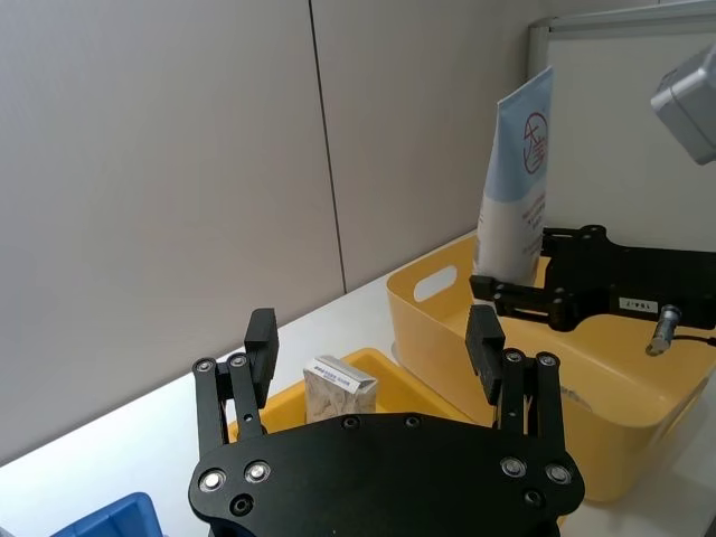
front-most of the carton at (339, 386), pixel (583, 65)	carton at (339, 386)
sensor-to-pixel (83, 344) distance (cm)	46.3
pixel (45, 261) camera range (cm)	41.2
lens-to-pixel (582, 449) distance (cm)	37.3
